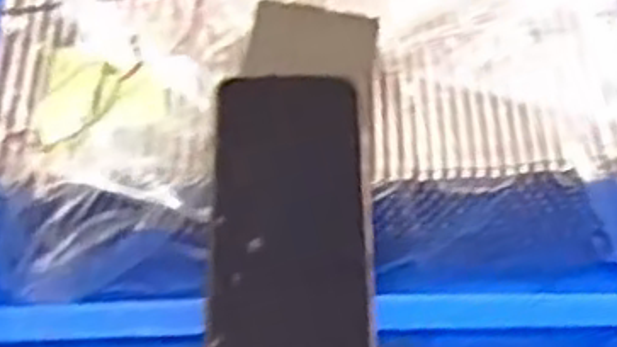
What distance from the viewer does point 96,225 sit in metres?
0.548

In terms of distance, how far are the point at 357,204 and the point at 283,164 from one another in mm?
42

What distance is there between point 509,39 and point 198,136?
0.188m

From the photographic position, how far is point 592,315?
0.511 m

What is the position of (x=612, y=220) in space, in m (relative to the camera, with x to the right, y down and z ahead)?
(0.169, 0.026, 0.567)

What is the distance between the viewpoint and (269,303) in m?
0.482

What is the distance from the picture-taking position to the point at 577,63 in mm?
586

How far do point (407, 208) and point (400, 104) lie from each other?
0.061m

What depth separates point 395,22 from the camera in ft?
1.994

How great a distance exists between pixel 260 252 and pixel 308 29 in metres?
0.146

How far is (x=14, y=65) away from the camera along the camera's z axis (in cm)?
58.6

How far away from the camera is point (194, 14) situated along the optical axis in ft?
1.965

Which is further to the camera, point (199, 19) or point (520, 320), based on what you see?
point (199, 19)

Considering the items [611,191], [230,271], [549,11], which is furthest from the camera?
[549,11]

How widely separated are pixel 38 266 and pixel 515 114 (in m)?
0.266

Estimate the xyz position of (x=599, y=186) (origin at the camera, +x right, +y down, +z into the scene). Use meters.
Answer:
(0.157, 0.007, 0.551)

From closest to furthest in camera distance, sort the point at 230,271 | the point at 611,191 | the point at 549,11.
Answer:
the point at 230,271 < the point at 611,191 < the point at 549,11

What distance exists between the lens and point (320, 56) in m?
0.576

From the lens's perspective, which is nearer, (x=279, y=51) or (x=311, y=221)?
(x=311, y=221)

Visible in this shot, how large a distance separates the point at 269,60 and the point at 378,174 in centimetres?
8.8

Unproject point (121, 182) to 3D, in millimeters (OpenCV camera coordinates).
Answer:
(-95, 5, 542)

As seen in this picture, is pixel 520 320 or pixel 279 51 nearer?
pixel 520 320

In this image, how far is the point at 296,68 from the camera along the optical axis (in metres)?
0.575
